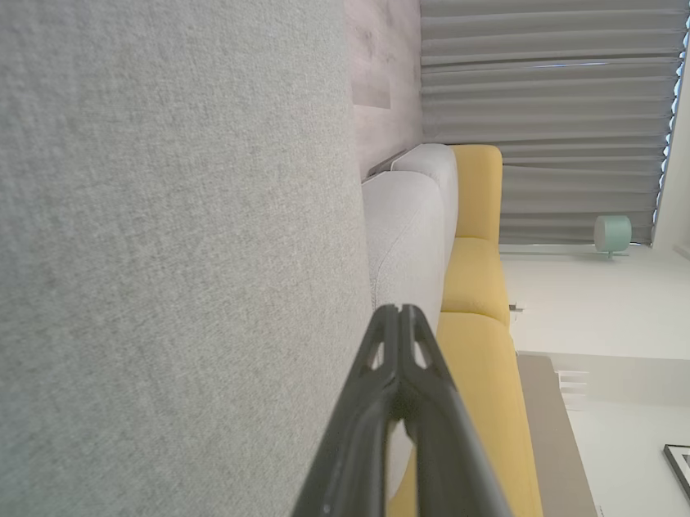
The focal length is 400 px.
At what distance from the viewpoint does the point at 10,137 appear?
0.349 feet

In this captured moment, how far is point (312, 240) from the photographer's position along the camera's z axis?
0.858 feet

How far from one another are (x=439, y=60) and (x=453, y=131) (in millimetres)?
570

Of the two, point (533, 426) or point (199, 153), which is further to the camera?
point (533, 426)

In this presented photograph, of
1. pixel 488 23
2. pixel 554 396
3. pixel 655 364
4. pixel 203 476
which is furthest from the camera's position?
pixel 488 23

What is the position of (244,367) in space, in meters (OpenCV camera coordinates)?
(-0.046, 0.051, 0.191)

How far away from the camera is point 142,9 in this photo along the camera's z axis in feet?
0.467

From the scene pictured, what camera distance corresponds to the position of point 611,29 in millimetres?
2904

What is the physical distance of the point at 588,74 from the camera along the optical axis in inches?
119.80

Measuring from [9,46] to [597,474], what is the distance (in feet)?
6.510

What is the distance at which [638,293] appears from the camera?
2448 mm

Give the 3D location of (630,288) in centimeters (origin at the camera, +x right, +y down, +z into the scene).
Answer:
(195.0, 19.8, 250.9)

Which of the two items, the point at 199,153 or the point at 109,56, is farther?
the point at 199,153

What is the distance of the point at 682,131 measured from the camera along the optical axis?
9.357 ft

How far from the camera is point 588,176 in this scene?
3261 mm

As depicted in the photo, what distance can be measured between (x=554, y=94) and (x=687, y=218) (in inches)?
59.33

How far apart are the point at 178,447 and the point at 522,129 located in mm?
3719

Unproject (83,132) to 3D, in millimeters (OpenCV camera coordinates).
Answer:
(-73, -35, 124)

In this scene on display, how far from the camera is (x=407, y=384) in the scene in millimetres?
75

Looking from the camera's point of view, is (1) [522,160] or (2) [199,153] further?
(1) [522,160]

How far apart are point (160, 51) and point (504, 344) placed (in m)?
1.543

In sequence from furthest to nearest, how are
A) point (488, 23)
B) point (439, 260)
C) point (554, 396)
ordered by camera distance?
point (488, 23) → point (554, 396) → point (439, 260)

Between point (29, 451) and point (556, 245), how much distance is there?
12.956 ft
